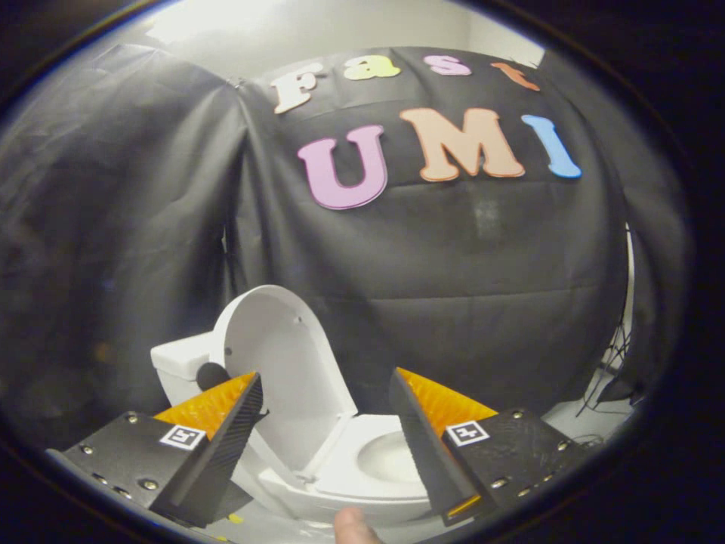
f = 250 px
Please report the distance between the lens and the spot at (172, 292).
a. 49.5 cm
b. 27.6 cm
a
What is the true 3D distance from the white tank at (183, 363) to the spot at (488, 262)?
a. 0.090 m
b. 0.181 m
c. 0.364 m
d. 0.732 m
d
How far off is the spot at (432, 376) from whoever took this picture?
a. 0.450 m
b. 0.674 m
b
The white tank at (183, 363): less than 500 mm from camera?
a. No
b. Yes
b
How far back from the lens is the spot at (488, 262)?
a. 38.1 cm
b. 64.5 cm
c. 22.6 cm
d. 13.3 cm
b
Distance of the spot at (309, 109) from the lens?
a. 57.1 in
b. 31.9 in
b
